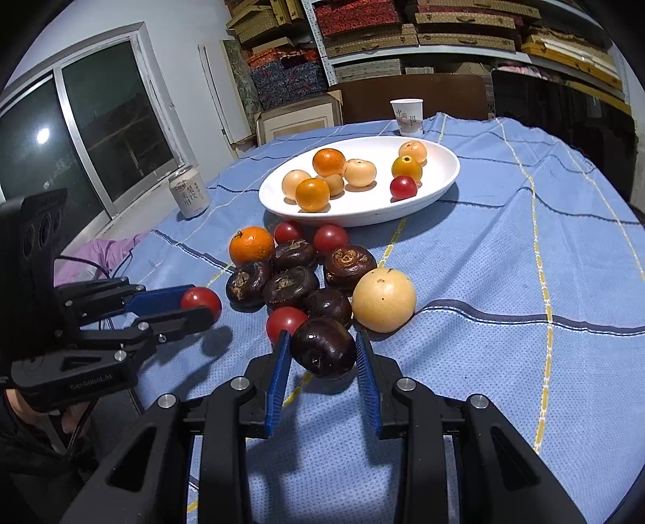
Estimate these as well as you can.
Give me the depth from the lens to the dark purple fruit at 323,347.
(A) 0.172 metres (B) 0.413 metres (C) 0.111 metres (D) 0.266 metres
C
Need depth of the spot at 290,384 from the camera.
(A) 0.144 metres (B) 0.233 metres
A
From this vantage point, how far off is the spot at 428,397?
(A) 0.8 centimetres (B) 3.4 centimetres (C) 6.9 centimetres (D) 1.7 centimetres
C
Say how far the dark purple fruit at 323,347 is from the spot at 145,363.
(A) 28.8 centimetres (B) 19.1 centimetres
B
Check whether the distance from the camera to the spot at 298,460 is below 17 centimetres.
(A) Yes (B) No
A
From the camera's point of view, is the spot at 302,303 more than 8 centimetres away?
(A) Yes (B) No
A
